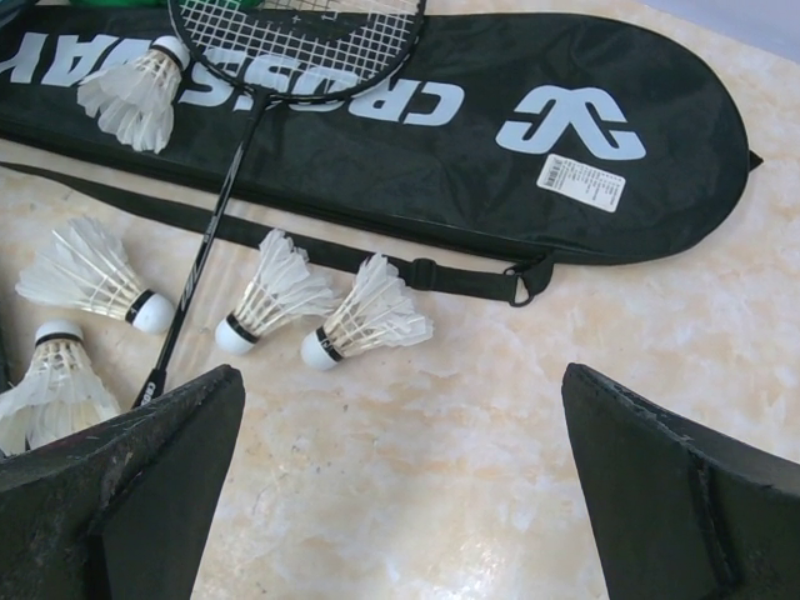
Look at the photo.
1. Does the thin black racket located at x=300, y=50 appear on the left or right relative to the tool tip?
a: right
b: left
b
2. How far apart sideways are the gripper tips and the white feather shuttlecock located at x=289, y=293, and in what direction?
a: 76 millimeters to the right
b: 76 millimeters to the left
b
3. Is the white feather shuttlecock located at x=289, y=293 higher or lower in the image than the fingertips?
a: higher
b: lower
a
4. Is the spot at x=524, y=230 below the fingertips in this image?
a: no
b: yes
a
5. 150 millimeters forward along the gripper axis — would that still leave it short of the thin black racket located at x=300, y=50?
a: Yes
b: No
a
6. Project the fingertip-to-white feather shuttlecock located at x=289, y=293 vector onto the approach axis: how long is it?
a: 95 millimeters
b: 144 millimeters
b
